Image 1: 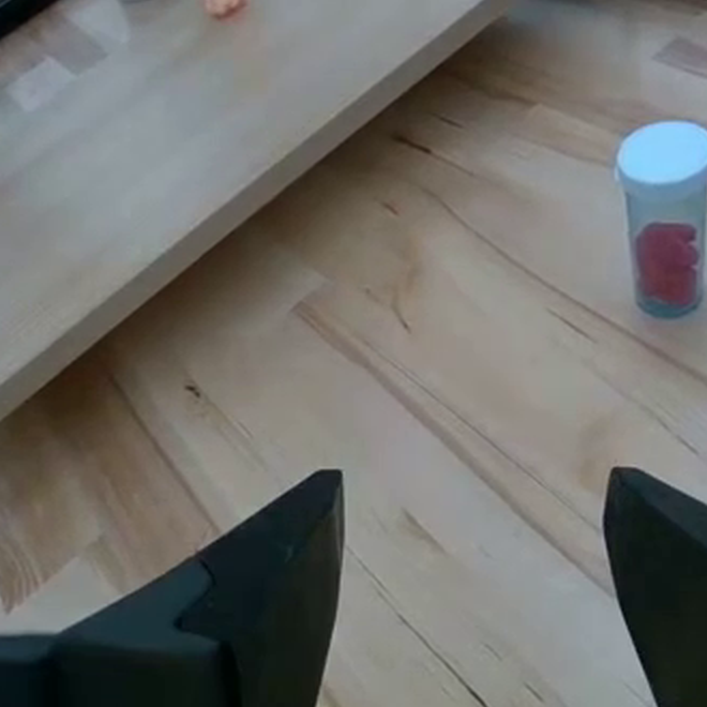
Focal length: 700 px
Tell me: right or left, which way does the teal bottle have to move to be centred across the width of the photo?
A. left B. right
A. left
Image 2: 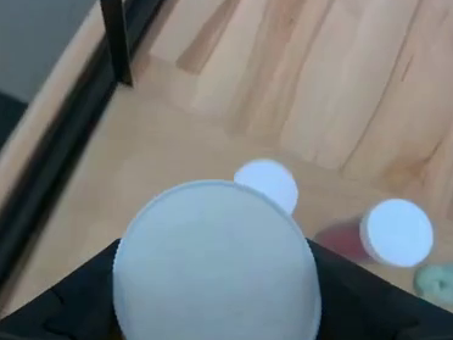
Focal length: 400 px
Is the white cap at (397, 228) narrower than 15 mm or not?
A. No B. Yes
A. No
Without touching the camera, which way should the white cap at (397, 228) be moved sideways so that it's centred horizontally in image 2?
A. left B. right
A. left
